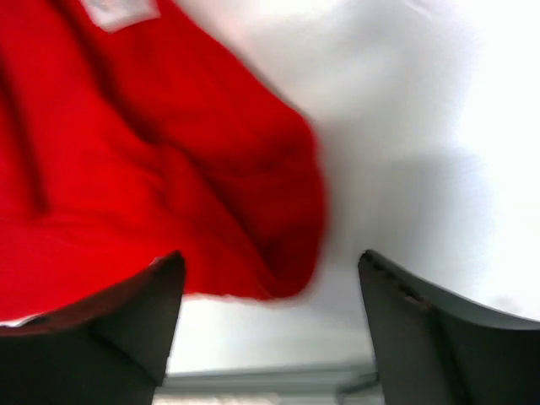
Which way should I slide the picture under the crop box to centre the red cloth seen at <147, 149>, left or right? Right
If you stood opposite the camera facing the lens, which side is the red cloth seen at <147, 149> on, right or left? Right
